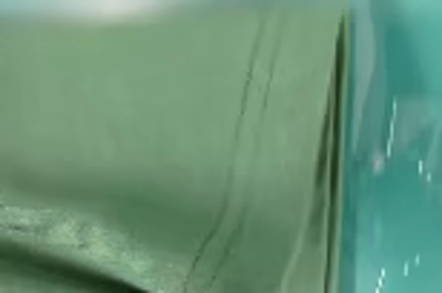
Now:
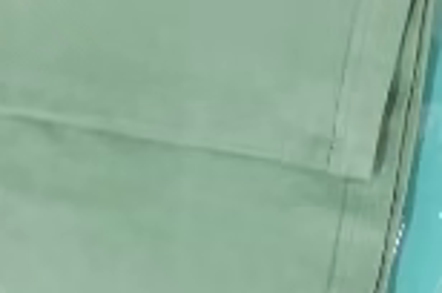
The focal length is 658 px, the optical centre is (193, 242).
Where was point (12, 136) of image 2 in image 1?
out of view
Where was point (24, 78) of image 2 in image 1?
out of view
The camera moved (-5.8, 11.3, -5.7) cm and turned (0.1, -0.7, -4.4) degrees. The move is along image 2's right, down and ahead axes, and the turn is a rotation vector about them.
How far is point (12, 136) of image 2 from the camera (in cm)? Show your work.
Same point in image 1: out of view, so can't triangulate
Depth by eye ≈ 38.6 cm
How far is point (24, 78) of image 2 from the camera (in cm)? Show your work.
Same point in image 1: out of view, so can't triangulate
Depth by eye ≈ 37.7 cm
